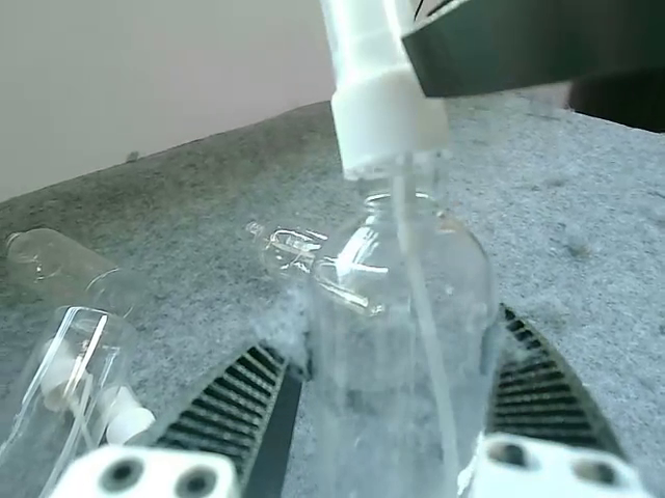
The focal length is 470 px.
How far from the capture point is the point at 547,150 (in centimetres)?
49.7

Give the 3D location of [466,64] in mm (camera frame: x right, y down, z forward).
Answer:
(21, -28, 73)

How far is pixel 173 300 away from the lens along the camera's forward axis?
309mm

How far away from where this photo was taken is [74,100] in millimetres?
410

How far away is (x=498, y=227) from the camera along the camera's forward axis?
1.238ft

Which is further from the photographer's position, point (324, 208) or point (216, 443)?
point (324, 208)

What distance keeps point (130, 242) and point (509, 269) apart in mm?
284

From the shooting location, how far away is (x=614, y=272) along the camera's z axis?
0.33 metres

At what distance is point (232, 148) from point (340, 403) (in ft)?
1.37

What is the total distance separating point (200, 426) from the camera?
0.293 ft

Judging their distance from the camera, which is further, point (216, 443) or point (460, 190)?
point (460, 190)

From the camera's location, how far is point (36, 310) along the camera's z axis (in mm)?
301

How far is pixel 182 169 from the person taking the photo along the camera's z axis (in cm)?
45.7

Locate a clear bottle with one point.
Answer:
[401,322]

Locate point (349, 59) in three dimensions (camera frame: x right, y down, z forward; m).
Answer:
(0.004, -0.037, 0.092)

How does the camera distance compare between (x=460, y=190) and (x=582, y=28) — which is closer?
(x=582, y=28)

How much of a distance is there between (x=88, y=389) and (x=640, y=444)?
276 millimetres

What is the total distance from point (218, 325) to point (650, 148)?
19.21 inches
